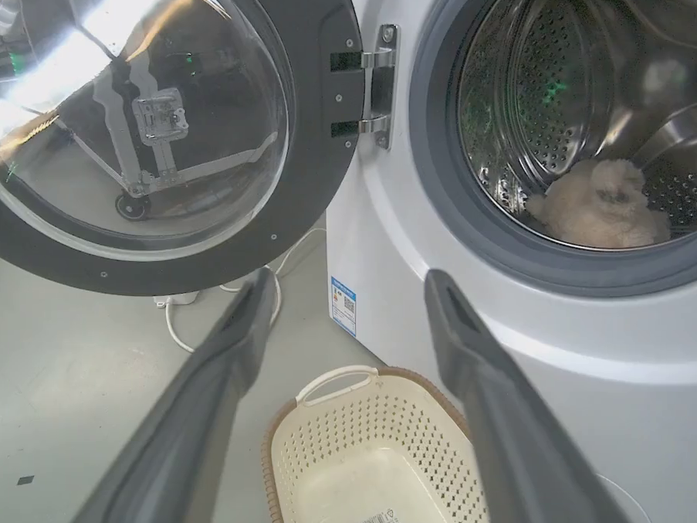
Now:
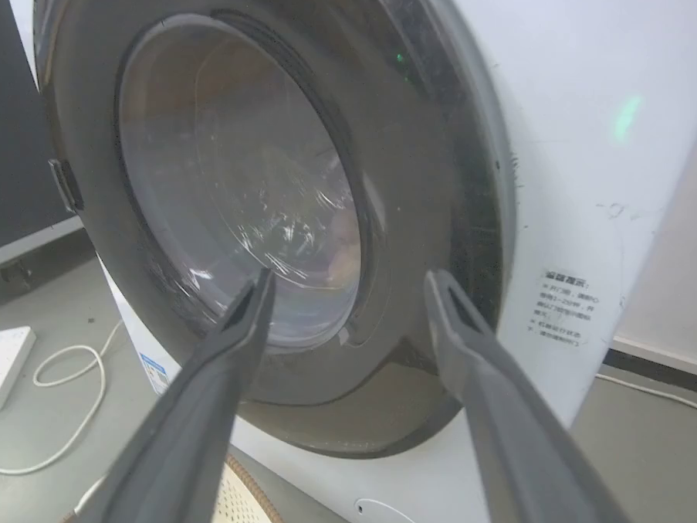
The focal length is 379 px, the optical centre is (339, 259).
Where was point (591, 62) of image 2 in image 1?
out of view
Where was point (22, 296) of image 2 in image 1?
[203, 212]
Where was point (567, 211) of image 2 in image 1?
out of view
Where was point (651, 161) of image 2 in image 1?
out of view
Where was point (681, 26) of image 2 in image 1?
out of view
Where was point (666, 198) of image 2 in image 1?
out of view
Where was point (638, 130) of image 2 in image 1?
out of view
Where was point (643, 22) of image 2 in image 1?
out of view
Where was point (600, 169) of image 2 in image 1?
out of view
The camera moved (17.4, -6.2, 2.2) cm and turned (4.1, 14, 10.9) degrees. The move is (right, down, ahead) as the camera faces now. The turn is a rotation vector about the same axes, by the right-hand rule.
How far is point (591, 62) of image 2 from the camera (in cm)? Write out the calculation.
Match in image 1: out of view, so can't triangulate
Depth ≈ 16.2 cm
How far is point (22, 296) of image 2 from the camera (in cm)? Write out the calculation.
Match in image 1: (203, 212)
Lens distortion: too large to triangulate
Depth ≈ 105.8 cm
